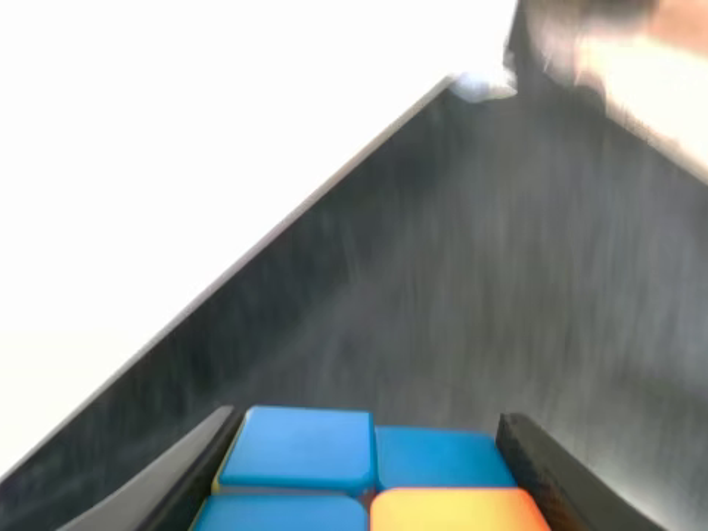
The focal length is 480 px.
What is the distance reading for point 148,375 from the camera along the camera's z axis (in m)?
0.339

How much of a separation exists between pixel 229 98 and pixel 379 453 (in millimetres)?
281

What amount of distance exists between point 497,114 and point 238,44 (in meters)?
0.195

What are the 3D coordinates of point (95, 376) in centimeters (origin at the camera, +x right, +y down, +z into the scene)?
(-13.2, 5.7, 25.1)

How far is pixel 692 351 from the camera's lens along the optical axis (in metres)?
0.293

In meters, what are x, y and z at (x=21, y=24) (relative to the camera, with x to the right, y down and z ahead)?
(-0.213, -0.155, 0.318)

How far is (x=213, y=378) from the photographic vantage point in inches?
13.06

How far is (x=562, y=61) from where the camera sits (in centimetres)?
37.5

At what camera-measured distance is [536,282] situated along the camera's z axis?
12.69 inches

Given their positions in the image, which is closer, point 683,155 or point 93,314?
point 93,314

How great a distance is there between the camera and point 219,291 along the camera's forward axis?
0.352m

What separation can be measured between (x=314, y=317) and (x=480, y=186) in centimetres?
15.3

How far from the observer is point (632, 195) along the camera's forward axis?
332 mm

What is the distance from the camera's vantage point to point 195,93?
314mm

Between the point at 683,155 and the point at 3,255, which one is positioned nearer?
the point at 3,255

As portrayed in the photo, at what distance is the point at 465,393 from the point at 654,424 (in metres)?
0.114

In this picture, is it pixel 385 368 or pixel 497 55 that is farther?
pixel 497 55
